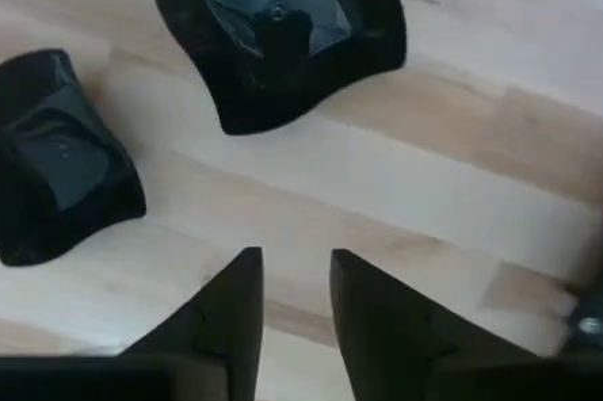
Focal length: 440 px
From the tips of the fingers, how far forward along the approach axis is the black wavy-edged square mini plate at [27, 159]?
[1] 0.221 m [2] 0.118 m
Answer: [2] 0.118 m
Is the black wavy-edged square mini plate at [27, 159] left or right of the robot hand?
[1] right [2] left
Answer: [2] left
